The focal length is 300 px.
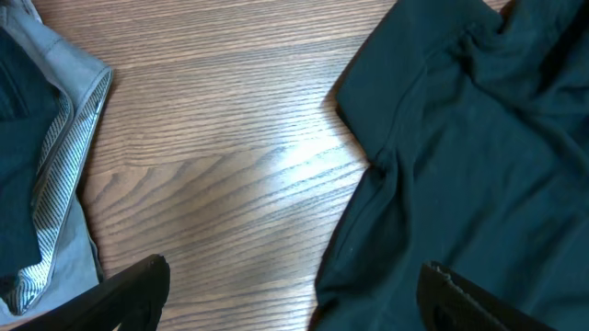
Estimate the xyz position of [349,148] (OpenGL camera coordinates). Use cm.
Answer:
(4.9, 1.6, -27.8)

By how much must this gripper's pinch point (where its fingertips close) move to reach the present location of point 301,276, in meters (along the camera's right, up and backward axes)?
(0.006, -0.066, -0.175)

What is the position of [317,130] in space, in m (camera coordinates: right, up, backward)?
(0.019, 0.033, -0.276)

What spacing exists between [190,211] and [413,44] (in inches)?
10.06

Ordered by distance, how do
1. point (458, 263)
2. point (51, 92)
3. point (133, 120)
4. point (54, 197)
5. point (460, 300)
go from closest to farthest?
point (460, 300) < point (51, 92) < point (54, 197) < point (133, 120) < point (458, 263)

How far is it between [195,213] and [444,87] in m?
0.26

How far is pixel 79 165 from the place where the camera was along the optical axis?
9.05 inches

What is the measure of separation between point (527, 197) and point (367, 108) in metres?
0.19

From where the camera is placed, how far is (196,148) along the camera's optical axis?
265mm

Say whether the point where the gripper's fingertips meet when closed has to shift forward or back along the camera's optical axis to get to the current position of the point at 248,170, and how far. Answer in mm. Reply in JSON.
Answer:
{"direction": "forward", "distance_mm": 174}

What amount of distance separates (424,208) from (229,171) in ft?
0.61

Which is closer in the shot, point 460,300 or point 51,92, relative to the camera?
point 460,300

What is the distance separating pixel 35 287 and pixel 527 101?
1.504ft

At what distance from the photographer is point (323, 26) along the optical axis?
0.28 metres

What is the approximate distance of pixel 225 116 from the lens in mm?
268

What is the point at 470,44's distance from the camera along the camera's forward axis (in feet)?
0.95

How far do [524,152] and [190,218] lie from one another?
1.072 ft

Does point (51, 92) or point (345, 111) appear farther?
point (345, 111)

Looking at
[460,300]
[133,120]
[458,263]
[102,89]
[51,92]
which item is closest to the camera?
[460,300]

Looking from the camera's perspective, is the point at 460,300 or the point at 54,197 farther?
the point at 54,197

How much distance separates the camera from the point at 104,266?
0.834ft

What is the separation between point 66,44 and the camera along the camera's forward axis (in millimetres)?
219

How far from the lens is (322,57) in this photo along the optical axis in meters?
0.28

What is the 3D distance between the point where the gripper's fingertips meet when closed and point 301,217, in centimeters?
17.7

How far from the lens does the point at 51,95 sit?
18.6 centimetres

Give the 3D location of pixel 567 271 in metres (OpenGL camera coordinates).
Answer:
(0.269, -0.105, -0.294)

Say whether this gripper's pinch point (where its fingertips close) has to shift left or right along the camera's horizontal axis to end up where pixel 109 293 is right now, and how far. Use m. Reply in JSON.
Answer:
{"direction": "left", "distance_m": 0.041}
